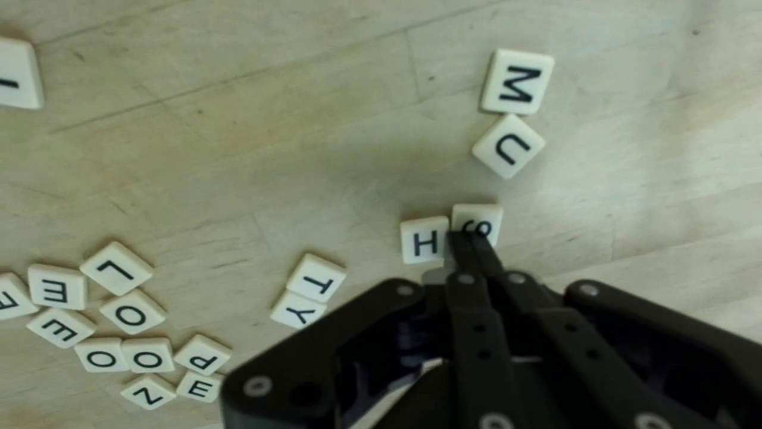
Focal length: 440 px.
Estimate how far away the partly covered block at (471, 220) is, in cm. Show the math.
Actual size ≈ 2.0 cm
Opposite edges: (451, 216), (500, 226)
Size in the image = √((500 - 451)² + (226 - 216)²) = 50 px
Distance = focal length · actual size / size in the image = 440 · 2.0 / 50 = 17.6 cm
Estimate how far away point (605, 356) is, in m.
0.088
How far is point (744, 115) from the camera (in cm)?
15.3
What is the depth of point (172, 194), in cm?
15.3
